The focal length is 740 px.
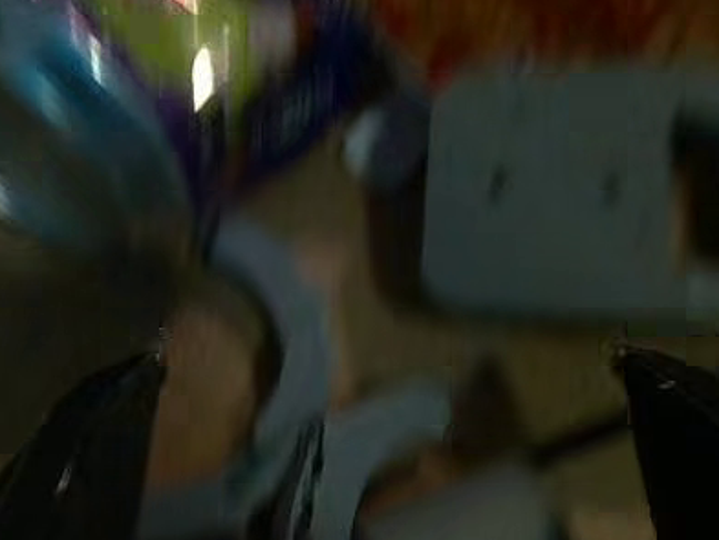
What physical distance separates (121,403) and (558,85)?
8.8cm

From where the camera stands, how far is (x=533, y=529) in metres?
0.103

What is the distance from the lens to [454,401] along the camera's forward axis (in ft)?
0.418

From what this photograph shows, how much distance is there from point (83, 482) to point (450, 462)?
0.066m

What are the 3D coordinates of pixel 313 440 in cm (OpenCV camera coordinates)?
(-0.7, 2.6, 11.3)

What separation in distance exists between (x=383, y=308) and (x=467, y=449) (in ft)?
0.093

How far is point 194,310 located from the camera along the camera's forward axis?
13.3 cm

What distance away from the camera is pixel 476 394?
12.9 cm

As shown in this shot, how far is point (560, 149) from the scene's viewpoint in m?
0.125

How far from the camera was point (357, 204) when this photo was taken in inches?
5.54

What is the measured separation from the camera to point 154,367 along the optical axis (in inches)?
3.85

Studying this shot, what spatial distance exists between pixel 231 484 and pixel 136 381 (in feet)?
0.089

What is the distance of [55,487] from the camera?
71mm

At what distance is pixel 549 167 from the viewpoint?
0.407 ft

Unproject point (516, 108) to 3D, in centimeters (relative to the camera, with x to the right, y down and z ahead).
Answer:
(2.7, -2.7, 12.7)

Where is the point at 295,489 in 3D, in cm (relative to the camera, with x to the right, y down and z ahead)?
(-0.9, 3.2, 10.7)

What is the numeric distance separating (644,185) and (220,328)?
0.076 meters
